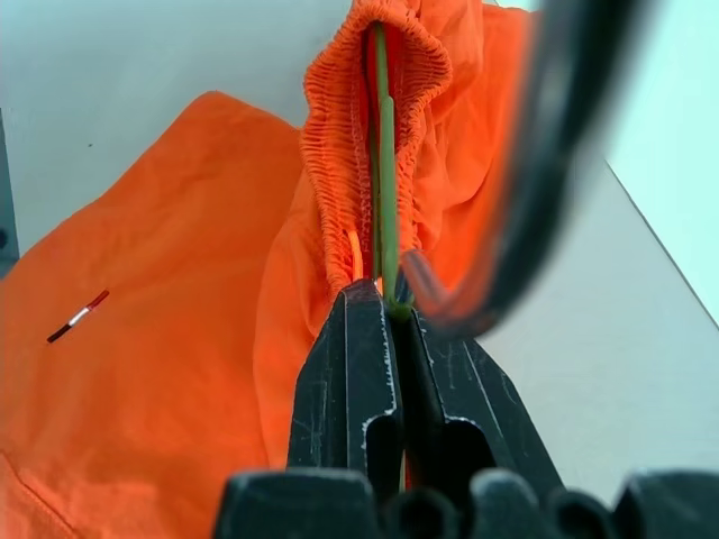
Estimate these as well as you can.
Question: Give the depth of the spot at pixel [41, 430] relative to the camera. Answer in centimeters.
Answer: 21.1cm.

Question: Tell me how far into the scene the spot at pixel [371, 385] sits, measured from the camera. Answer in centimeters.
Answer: 6.1cm.

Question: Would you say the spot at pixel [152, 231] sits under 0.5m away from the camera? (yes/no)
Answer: Yes.

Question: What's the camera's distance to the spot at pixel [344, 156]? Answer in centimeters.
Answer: 12.3cm.

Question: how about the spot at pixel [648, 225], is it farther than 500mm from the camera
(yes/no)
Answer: No.

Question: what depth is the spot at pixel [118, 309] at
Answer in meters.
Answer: 0.238m.

